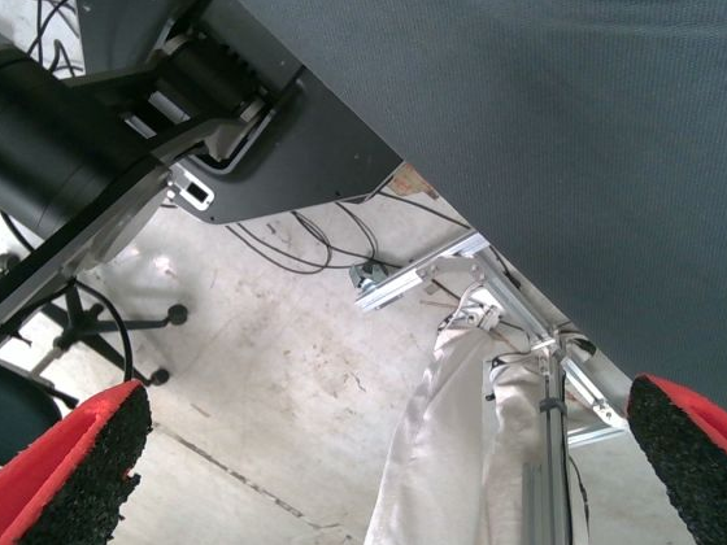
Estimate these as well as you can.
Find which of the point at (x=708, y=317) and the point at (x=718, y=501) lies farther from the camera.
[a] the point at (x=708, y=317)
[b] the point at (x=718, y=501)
a
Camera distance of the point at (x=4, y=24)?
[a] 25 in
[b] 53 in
b
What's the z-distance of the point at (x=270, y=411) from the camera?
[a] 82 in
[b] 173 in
a
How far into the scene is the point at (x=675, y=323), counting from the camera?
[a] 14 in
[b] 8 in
b
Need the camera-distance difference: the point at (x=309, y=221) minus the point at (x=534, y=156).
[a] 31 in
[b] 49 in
b
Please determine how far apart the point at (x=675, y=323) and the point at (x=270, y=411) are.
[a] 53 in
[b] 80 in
b
